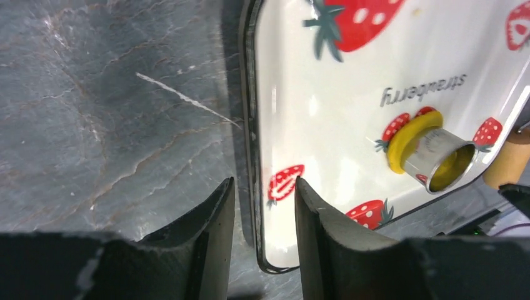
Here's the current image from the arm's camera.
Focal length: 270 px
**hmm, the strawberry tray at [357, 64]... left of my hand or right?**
Right

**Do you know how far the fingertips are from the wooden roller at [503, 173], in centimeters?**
About 39.9 centimeters

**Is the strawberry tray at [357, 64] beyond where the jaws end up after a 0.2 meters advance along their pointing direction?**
No

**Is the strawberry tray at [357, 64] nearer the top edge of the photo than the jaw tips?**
Yes

